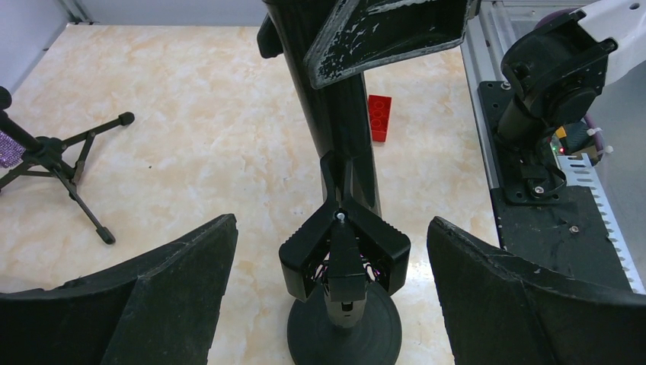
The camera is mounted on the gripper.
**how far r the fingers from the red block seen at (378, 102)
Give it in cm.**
32.9 cm

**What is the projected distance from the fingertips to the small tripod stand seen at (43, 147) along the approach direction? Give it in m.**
0.181 m

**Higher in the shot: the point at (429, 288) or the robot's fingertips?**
the robot's fingertips

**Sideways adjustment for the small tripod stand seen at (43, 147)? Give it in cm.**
left 31.7 cm

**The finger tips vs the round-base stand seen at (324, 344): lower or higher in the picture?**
higher

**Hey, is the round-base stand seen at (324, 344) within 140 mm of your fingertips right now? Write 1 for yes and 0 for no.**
0

